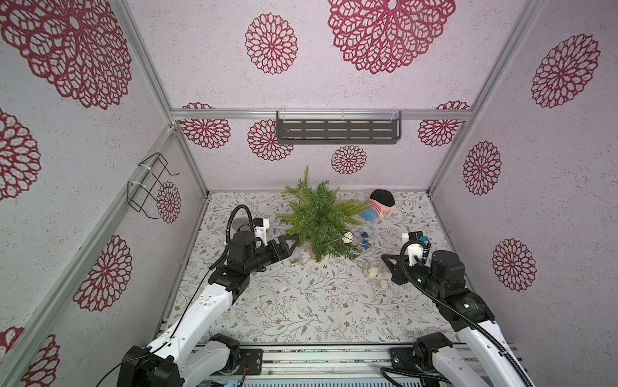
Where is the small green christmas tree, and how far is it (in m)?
(320, 218), 0.769 m
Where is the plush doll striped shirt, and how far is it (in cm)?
(381, 202), 109.1 cm
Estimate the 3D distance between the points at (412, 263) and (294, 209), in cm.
38.7
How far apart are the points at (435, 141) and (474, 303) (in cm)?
79.0
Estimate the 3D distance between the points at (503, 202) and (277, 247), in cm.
79.3
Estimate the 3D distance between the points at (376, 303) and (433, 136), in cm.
75.4
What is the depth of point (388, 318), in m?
0.844
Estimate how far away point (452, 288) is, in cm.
54.9
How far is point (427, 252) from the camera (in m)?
0.631
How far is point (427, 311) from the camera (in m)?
0.860
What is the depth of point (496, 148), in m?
0.862
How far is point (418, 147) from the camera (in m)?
1.094
